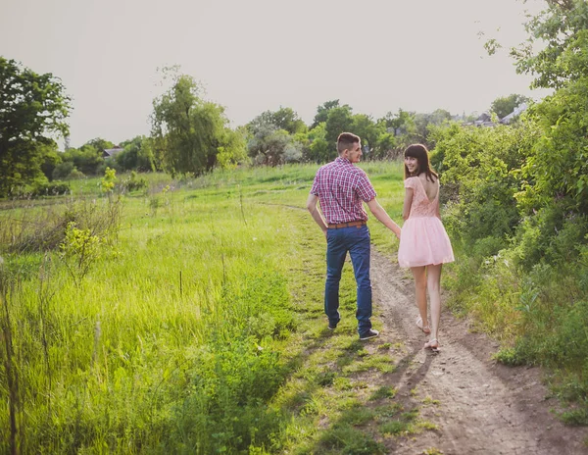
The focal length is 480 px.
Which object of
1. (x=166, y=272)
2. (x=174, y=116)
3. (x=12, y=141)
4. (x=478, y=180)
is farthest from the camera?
(x=174, y=116)

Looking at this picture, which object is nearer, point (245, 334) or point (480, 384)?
point (480, 384)

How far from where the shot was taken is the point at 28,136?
37.3 metres

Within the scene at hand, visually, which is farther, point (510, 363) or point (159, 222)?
point (159, 222)

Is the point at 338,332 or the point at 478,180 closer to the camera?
the point at 338,332

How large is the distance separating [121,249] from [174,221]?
6537 mm

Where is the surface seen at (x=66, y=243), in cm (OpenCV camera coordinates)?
(-495, 35, 1044)

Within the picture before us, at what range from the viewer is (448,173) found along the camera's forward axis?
440 inches

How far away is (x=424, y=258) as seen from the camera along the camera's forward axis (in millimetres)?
5414

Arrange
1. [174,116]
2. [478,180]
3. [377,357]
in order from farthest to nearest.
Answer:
[174,116], [478,180], [377,357]

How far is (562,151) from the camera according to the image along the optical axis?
232 inches

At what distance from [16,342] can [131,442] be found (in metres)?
2.14

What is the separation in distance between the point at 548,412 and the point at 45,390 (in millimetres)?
4295

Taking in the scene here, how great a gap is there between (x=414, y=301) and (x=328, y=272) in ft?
6.03

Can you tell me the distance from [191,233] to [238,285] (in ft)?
20.3

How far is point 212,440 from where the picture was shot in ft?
11.9

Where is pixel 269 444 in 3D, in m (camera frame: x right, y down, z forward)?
(-0.19, 1.69, 3.74)

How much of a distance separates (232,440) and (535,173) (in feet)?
17.9

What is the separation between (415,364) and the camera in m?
5.02

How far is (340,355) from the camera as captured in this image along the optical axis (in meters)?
5.44

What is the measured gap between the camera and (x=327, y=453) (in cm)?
354

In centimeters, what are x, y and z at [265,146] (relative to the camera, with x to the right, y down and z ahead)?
(-442, -1235, 7338)

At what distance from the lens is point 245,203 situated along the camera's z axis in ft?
74.6
